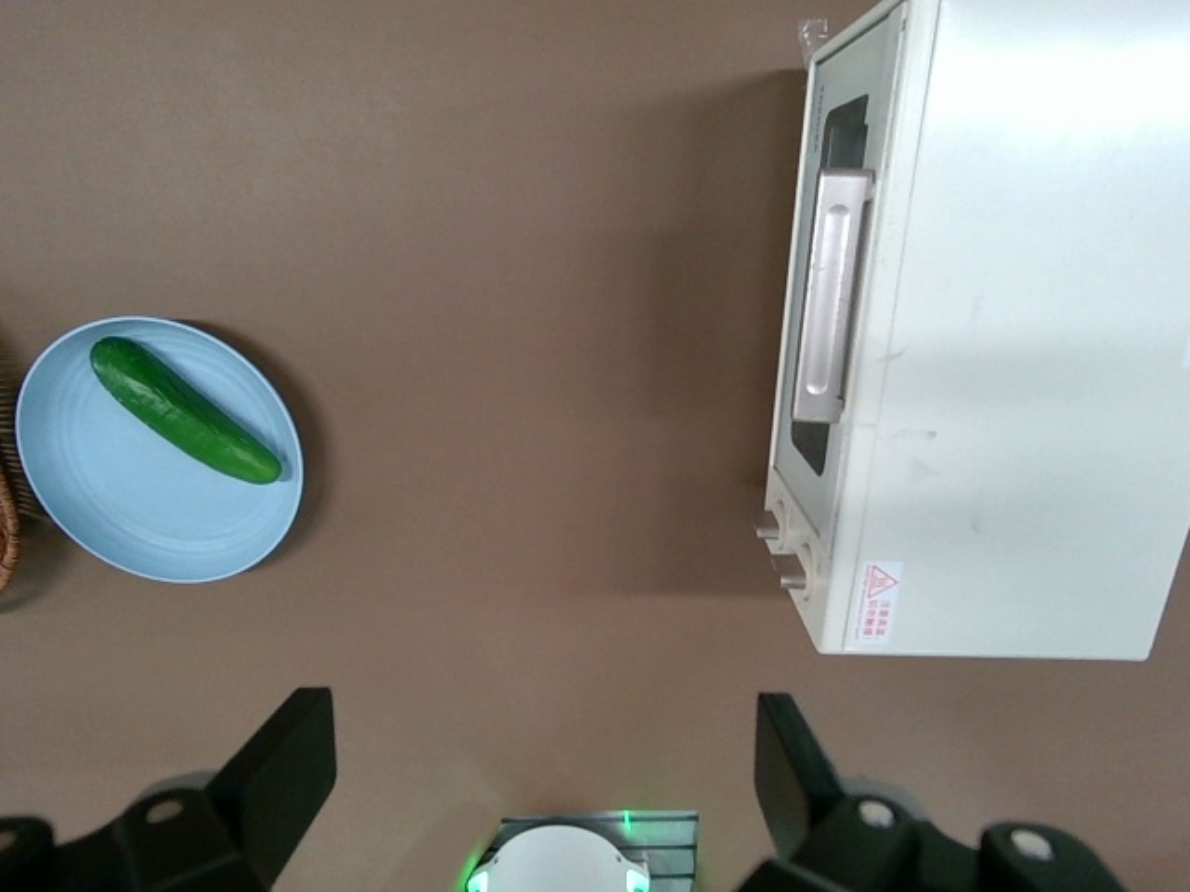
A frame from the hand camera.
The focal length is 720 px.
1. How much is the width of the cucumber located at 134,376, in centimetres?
4.2 centimetres
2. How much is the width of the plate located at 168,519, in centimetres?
22.8 centimetres
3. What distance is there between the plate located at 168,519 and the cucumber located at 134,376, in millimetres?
137 millimetres
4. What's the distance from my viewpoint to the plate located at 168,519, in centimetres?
61.0 centimetres
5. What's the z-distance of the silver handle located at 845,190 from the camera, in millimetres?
363 millimetres
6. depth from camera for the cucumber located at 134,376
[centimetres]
53.9 centimetres
